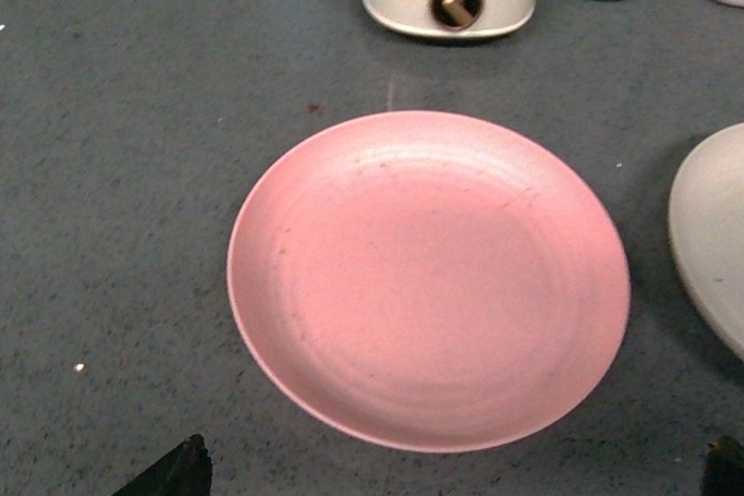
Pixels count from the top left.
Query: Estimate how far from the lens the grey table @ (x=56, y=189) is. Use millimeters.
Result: Roughly 374 millimeters from the viewpoint.
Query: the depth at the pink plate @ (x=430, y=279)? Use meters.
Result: The camera is 0.357 meters from the pink plate @ (x=430, y=279).
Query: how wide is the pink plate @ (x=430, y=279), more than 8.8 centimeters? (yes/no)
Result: Yes
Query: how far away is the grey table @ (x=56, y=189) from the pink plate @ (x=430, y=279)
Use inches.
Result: They're about 9.5 inches apart.
